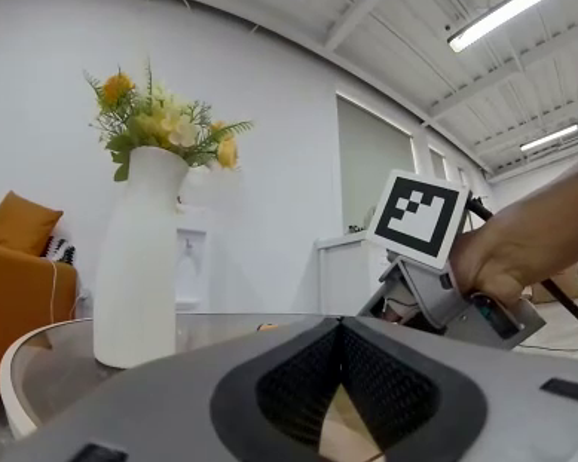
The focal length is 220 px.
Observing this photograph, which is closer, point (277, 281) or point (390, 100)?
point (277, 281)

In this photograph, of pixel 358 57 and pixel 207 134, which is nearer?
pixel 207 134

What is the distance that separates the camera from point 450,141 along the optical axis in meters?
3.218

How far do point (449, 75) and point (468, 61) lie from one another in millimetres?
314

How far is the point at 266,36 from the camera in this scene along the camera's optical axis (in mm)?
1800

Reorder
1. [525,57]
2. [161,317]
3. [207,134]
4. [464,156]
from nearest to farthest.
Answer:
[161,317], [207,134], [525,57], [464,156]

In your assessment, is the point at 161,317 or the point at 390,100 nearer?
the point at 161,317

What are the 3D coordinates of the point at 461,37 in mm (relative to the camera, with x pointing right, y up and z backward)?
(1530, 1813, -1229)

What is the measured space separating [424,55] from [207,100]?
2453mm

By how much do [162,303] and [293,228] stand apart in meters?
1.336

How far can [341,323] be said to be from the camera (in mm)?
106

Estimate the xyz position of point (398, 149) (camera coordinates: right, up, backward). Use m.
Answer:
(1.432, 1.081, -2.588)

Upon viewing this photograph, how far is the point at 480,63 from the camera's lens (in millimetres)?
1664

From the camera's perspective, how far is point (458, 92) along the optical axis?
85.89 inches

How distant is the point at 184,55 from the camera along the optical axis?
1.413 meters

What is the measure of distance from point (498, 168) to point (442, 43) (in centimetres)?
404.7

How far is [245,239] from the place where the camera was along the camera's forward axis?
4.627 ft

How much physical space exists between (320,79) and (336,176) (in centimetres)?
113.1

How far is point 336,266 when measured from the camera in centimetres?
142.3

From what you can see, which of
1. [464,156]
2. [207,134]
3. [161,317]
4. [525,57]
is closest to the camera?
[161,317]

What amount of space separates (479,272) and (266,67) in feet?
7.292

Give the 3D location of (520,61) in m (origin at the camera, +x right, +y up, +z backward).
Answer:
(2.631, 1.975, -1.280)

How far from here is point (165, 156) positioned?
0.849 ft
